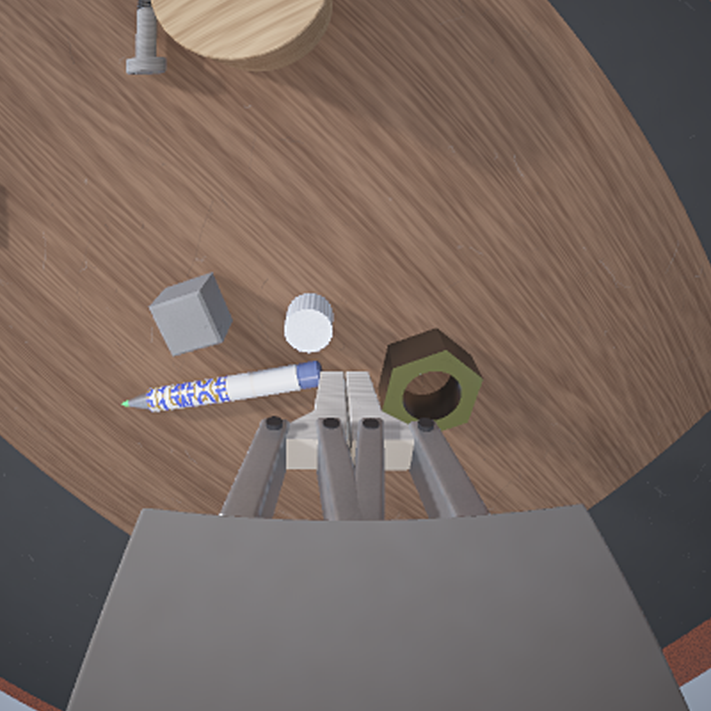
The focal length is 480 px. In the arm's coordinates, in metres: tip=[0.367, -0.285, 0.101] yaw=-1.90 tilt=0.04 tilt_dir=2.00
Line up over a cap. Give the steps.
Cap: pixel (308, 322)
Going straight down, the gripper lands at: (342, 325)
Error right in the image ≈ -0.014 m
Error up in the image ≈ 0.009 m
Image right, in the arm's axes = (cos(yaw), sin(yaw)) = (cos(-1.90), sin(-1.90)) = (-0.323, -0.946)
Image up, in the arm's axes = (-sin(yaw), cos(yaw)) = (0.946, -0.323)
Move = error right × image right + error up × image up = -0.014 × (-0.323, -0.946) + 0.009 × (0.946, -0.323) = (0.013, 0.010) m
Target = tip + move = (0.367, -0.285) + (0.013, 0.010) = (0.380, -0.275) m
Distance to move = √(0.013² + 0.010²) = 0.016 m
Lined up before the move (within 0.02 m)? 0.016 < 0.02, so yes
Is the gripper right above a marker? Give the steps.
Marker: pixel (230, 388)
Going straight down, the gripper lands at: (342, 325)
Error right in the image ≈ -0.048 m
Error up in the image ≈ -0.027 m
Image right, in the arm's axes = (cos(yaw), sin(yaw)) = (cos(-1.90), sin(-1.90)) = (-0.323, -0.946)
Image up, in the arm's axes = (-sin(yaw), cos(yaw)) = (0.946, -0.323)
Move = error right × image right + error up × image up = -0.048 × (-0.323, -0.946) + (-0.027) × (0.946, -0.323) = (-0.010, 0.054) m
Target = tip + move = (0.367, -0.285) + (-0.010, 0.054) = (0.357, -0.231) m
Distance to move = √((-0.010)² + 0.054²) = 0.055 m
Lined up (within 0.02 m)? 0.055 ≥ 0.02, so no
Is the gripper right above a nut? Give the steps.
Nut: pixel (429, 358)
Going straight down, the gripper lands at: (342, 325)
Error right in the image ≈ 0.034 m
Error up in the image ≈ -0.003 m
Image right, in the arm's axes = (cos(yaw), sin(yaw)) = (cos(-1.90), sin(-1.90)) = (-0.323, -0.946)
Image up, in the arm's axes = (-sin(yaw), cos(yaw)) = (0.946, -0.323)
Move = error right × image right + error up × image up = 0.034 × (-0.323, -0.946) + (-0.003) × (0.946, -0.323) = (-0.014, -0.031) m
Target = tip + move = (0.367, -0.285) + (-0.014, -0.031) = (0.353, -0.316) m
Distance to move = √((-0.014)² + (-0.031)²) = 0.034 m
Lined up (within 0.02 m)? 0.034 ≥ 0.02, so no
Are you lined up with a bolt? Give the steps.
Bolt: pixel (146, 20)
Going straight down, the gripper lands at: (342, 325)
Error right in the image ≈ -0.074 m
Error up in the image ≈ 0.124 m
Image right, in the arm's axes = (cos(yaw), sin(yaw)) = (cos(-1.90), sin(-1.90)) = (-0.323, -0.946)
Image up, in the arm's axes = (-sin(yaw), cos(yaw)) = (0.946, -0.323)
Move = error right × image right + error up × image up = -0.074 × (-0.323, -0.946) + 0.124 × (0.946, -0.323) = (0.141, 0.030) m
Target = tip + move = (0.367, -0.285) + (0.141, 0.030) = (0.508, -0.255) m
Distance to move = √(0.141² + 0.030²) = 0.144 m
Lined up (within 0.02 m)? 0.144 ≥ 0.02, so no
